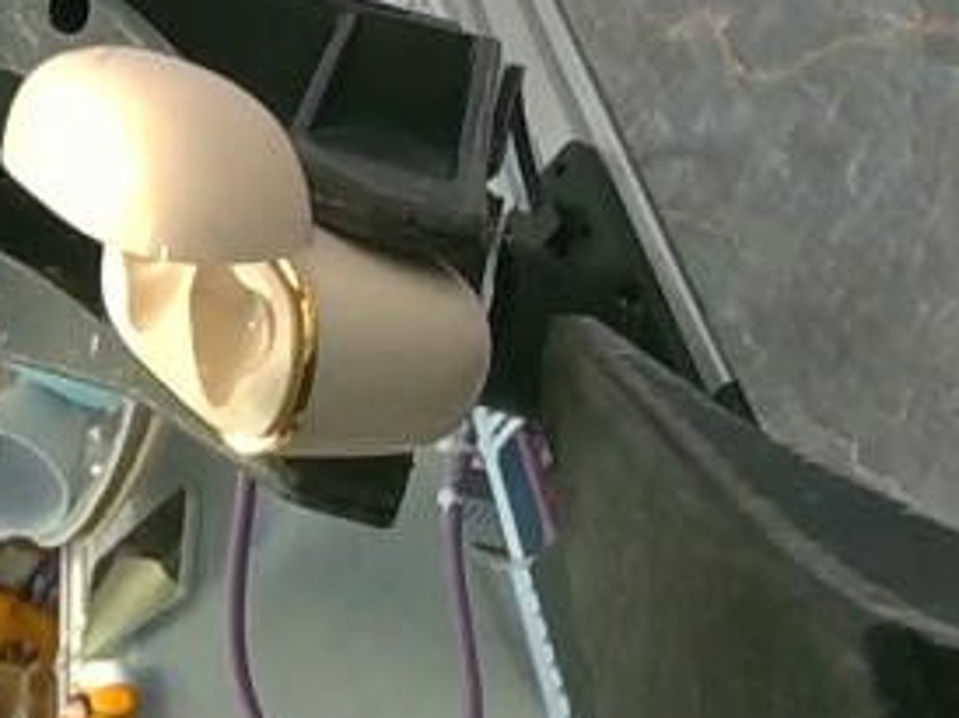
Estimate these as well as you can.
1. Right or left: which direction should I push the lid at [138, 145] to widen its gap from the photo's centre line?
left
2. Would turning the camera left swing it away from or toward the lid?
toward
